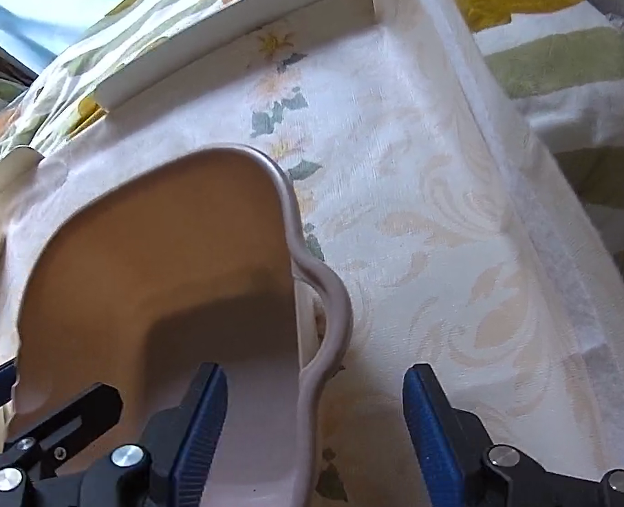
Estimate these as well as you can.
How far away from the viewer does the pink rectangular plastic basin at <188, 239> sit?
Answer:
It's 17.7 centimeters away.
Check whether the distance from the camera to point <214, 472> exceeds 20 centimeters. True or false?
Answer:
false
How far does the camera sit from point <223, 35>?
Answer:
Depth: 26.9 centimeters.
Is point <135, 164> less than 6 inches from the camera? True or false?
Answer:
false
